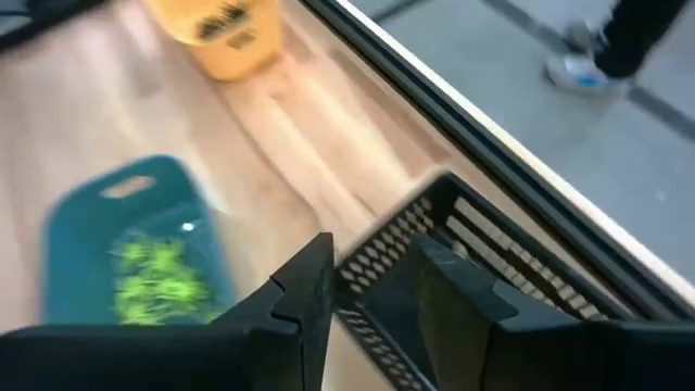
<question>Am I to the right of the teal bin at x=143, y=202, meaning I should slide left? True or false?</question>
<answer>True.</answer>
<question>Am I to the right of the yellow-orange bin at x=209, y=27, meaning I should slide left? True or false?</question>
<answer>True.</answer>
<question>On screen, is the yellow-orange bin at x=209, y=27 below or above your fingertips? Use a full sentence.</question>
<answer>The yellow-orange bin at x=209, y=27 appears above the fingertips in the image.</answer>
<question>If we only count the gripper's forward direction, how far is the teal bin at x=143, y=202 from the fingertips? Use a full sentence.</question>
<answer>The remaining forward travel before the fingers are even with the teal bin at x=143, y=202 is 6.4 in.</answer>
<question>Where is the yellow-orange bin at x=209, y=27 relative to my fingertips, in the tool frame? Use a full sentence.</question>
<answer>Move the gripper 6.5 in left, 3.6 in up and 13.4 in forward.</answer>
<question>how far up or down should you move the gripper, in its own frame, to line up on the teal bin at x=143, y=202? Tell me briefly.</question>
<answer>Shift 2.0 in down.</answer>
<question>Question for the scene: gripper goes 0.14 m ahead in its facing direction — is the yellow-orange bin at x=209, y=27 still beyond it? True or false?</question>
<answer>True.</answer>
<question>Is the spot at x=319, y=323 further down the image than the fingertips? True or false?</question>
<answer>True.</answer>
